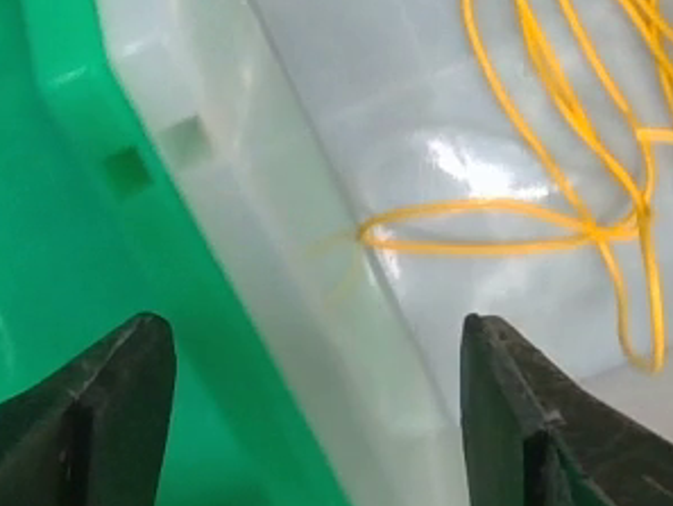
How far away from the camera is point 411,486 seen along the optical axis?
17.3 centimetres

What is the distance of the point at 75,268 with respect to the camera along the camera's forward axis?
23.6cm

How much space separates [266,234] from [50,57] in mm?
40

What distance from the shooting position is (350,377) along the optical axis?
6.41 inches

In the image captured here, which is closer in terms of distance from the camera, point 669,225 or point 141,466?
point 141,466

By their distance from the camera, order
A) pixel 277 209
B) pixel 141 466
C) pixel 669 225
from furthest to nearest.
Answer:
pixel 669 225, pixel 277 209, pixel 141 466

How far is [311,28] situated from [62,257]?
0.081 metres

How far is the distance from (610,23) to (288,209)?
9.5 cm

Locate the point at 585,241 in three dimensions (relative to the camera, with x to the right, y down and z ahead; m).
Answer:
(0.059, -0.003, 0.233)

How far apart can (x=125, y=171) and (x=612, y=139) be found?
124 mm

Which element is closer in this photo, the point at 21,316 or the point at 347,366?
the point at 347,366

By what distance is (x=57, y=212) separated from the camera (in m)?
0.230

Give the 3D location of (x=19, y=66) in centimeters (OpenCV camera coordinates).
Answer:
(-6.9, -4.1, 21.5)

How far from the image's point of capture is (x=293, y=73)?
0.217m

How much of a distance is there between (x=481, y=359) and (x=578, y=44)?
108 millimetres

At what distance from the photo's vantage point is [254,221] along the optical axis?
0.489 ft

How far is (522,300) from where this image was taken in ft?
0.789

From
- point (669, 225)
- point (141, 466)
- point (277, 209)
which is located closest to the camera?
point (141, 466)

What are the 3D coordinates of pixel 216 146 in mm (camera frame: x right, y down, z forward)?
(-18, -16, 144)

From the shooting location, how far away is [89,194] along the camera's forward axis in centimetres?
22.8

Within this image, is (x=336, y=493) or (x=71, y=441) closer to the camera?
(x=71, y=441)

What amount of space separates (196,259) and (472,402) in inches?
1.83

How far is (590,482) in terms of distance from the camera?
0.081 meters
